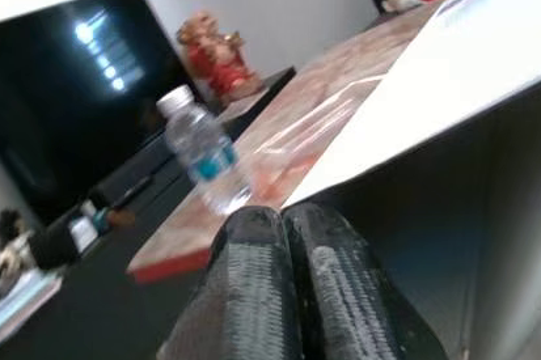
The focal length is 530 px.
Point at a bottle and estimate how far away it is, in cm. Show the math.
Pixel: (197, 157)
Endpoints: (182, 164), (226, 135)
Size in the image = sqrt((226 - 182)^2 + (164 - 135)^2) = 53 px
Physical size ≈ 5.5 cm
Distance from the camera = focal length * physical size / size in the image = 530 * 5.5 / 53 = 55.0 cm
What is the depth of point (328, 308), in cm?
6.3
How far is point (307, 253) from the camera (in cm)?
7.4
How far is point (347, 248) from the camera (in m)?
0.072
